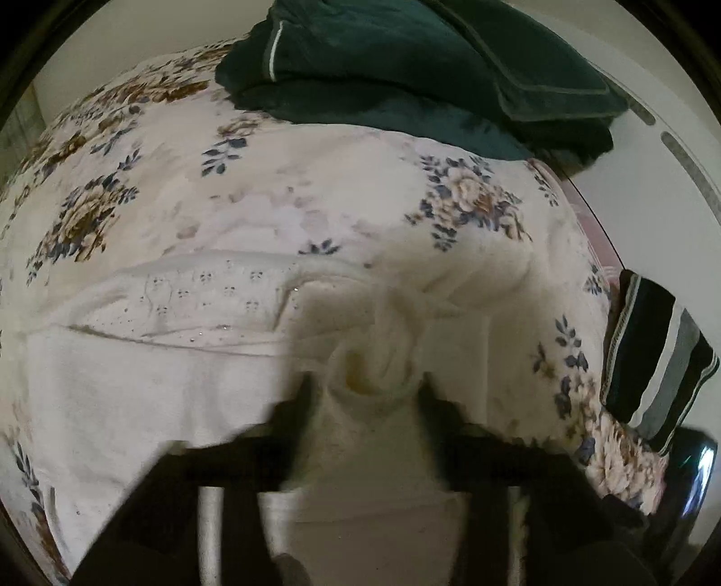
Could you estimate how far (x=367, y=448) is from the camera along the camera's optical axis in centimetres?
19.7

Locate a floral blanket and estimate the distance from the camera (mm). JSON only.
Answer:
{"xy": [149, 189], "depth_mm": 257}

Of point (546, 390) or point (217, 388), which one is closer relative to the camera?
point (217, 388)

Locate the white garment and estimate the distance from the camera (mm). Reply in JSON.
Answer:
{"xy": [149, 388], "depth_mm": 177}

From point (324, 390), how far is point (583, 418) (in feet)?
1.05

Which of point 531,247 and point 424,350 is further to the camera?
point 531,247

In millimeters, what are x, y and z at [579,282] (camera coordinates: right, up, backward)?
(345, 38, -344)

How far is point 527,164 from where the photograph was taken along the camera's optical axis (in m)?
0.46

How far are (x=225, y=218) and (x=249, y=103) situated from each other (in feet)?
0.79

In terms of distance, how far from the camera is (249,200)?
277mm

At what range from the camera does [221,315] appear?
218mm

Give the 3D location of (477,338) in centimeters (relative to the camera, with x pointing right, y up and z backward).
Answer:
(11.2, -3.2, -25.6)

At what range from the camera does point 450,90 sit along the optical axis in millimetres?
339

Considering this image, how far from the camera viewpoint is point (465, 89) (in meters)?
0.34

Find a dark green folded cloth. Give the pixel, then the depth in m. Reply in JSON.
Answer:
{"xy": [419, 72], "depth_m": 0.317}

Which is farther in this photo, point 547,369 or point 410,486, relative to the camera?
point 547,369

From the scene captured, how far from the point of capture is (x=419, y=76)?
321 millimetres

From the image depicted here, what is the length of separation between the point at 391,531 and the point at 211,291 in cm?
26.0

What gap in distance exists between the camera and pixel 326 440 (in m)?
0.19

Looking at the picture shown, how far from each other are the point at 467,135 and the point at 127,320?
1.799 ft
